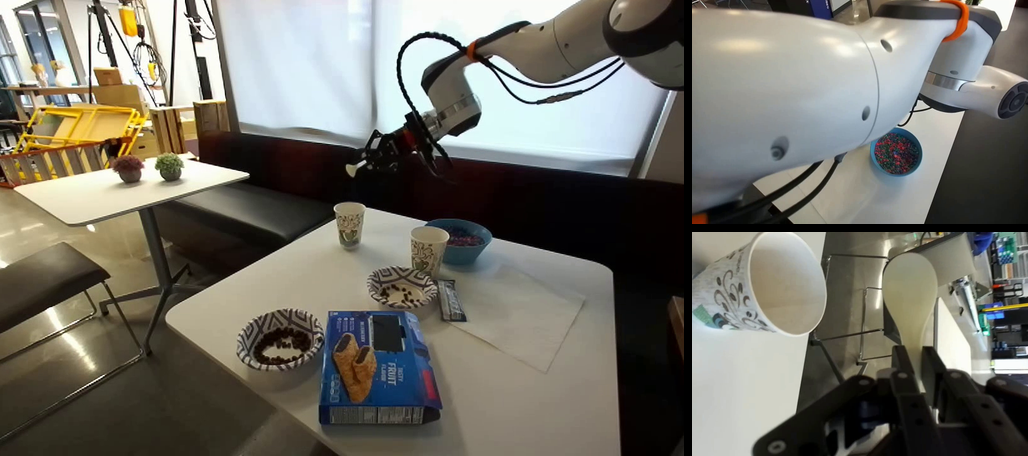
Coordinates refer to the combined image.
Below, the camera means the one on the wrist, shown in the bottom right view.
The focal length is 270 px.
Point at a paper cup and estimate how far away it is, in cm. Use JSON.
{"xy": [725, 290], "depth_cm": 20.8}
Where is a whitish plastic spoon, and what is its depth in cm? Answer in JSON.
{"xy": [909, 287], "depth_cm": 18.4}
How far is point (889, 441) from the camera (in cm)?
8.9
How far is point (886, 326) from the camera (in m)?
1.328
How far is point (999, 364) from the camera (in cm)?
549.3
